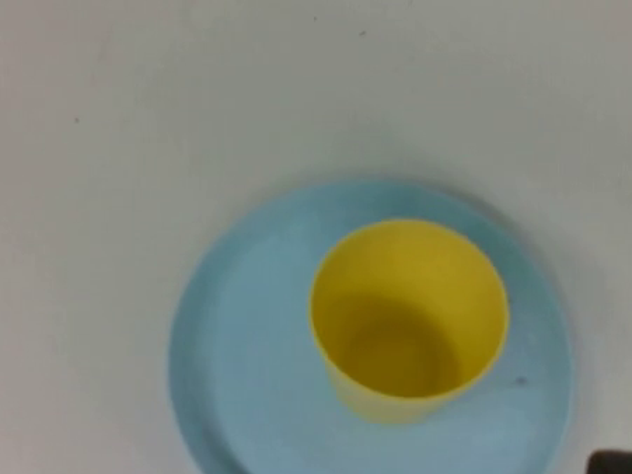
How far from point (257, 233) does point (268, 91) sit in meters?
0.088

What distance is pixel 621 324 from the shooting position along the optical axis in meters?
0.409

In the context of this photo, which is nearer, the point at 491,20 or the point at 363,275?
the point at 363,275

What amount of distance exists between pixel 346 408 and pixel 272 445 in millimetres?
38

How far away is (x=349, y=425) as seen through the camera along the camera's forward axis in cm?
38.7

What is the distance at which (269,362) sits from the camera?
0.397 m

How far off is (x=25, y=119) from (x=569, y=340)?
30.3 cm

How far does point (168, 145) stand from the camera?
1.474 feet

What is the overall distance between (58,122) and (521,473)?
0.971ft

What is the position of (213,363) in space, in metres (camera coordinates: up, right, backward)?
(-0.060, -0.048, -0.395)

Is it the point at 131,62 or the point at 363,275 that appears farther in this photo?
the point at 131,62

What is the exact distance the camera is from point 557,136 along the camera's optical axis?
450mm

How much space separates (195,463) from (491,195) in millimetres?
198

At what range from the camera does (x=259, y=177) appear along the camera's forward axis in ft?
1.445

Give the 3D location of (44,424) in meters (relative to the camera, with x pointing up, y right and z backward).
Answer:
(-0.087, -0.127, -0.391)

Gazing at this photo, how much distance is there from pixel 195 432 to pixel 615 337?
20.3 cm

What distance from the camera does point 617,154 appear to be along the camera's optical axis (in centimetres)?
44.6

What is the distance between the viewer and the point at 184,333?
0.399 metres

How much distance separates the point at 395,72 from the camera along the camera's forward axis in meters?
0.468

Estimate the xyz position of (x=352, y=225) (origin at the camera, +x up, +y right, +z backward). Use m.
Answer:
(0.006, 0.018, -0.422)
